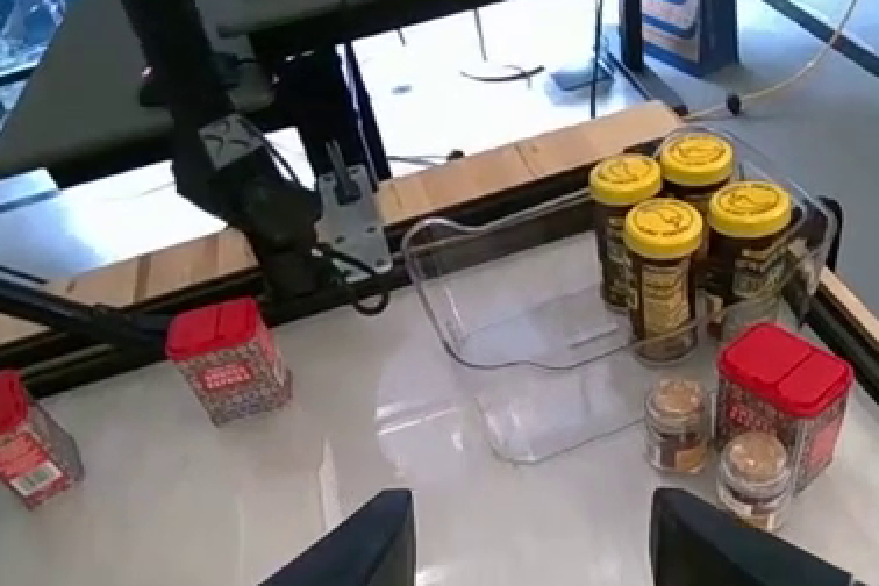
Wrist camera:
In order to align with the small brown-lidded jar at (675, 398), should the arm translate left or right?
The small brown-lidded jar at (675, 398) lies to the gripper's right.

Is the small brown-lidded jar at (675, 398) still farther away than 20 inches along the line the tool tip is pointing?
no

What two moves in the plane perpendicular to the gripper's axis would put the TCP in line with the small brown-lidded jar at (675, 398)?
In the end effector's frame, pointing the fingers straight at the small brown-lidded jar at (675, 398) calls for a shift of 4.4 inches to the right and 4.3 inches down.

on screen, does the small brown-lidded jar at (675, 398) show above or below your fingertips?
In the picture, the small brown-lidded jar at (675, 398) is above the fingertips.

